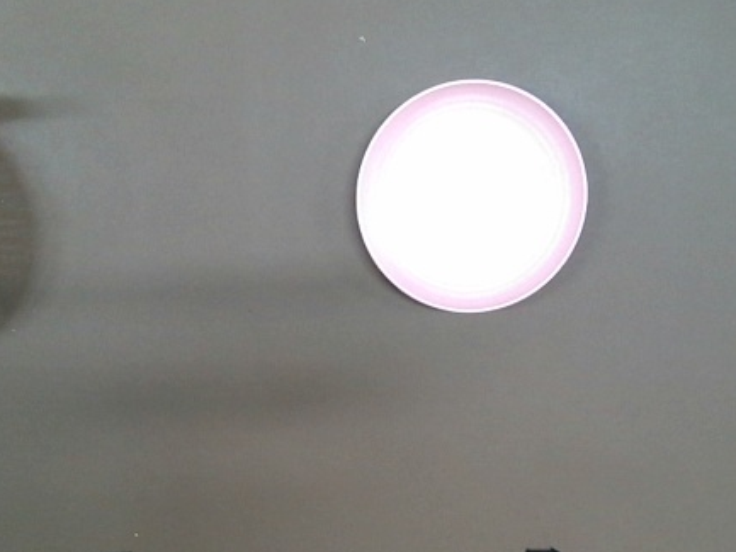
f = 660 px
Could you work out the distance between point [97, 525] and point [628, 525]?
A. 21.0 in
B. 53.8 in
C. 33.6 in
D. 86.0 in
A
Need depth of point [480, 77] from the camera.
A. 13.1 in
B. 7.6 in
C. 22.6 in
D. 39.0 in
C
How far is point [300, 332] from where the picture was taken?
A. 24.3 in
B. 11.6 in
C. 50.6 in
A
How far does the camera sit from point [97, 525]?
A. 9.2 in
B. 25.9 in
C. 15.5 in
B
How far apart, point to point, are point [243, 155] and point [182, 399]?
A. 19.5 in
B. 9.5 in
B
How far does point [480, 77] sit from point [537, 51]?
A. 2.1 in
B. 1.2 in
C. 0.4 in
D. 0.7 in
A
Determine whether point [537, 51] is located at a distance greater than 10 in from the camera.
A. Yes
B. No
A
